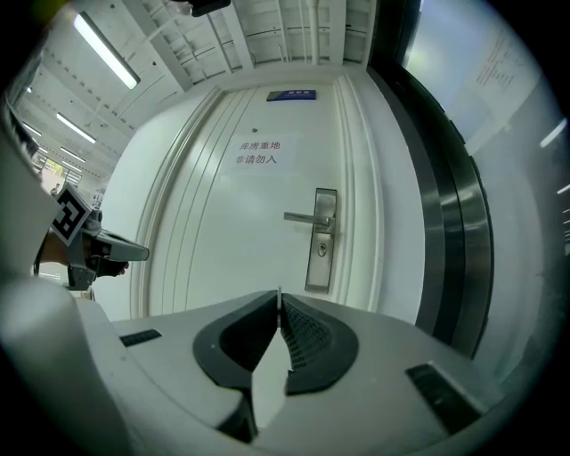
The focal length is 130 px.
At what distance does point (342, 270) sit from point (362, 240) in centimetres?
10.2

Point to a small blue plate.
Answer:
[290,93]

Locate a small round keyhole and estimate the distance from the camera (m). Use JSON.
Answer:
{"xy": [321, 250], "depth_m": 0.395}

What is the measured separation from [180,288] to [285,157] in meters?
0.676

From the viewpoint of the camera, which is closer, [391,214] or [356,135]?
[391,214]

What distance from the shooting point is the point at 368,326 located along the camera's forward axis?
0.174 feet

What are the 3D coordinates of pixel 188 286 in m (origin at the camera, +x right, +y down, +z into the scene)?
(-0.373, 0.231, 0.428)

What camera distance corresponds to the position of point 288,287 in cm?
38.7

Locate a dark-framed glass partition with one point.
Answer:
[444, 223]

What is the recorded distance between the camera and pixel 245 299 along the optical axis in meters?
0.089

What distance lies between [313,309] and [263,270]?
35.6 cm

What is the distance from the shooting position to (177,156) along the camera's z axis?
0.573 meters

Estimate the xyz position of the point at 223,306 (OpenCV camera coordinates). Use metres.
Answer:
(-0.041, 0.053, 0.077)

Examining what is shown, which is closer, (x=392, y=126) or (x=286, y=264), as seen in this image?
(x=286, y=264)

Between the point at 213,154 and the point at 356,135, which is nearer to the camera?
the point at 356,135

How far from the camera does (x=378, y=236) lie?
1.100 feet

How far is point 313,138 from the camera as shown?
20.01 inches

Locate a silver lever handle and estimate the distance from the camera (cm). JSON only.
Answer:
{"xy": [303, 217], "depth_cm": 36.2}

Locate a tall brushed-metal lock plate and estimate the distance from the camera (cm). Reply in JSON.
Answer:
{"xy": [323, 268], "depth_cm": 38.1}

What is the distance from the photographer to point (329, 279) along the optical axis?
37.2 cm

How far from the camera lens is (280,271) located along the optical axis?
0.402 m

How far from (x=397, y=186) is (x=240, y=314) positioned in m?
0.557
